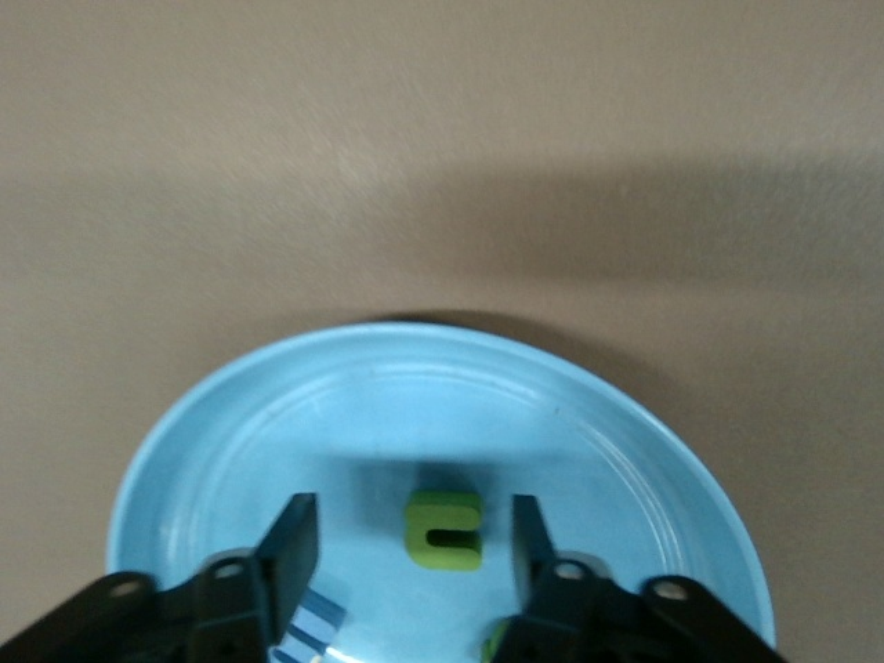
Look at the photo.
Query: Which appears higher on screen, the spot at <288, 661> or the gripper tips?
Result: the gripper tips
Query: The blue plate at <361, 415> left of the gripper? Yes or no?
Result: yes
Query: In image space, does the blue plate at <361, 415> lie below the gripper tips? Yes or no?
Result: no
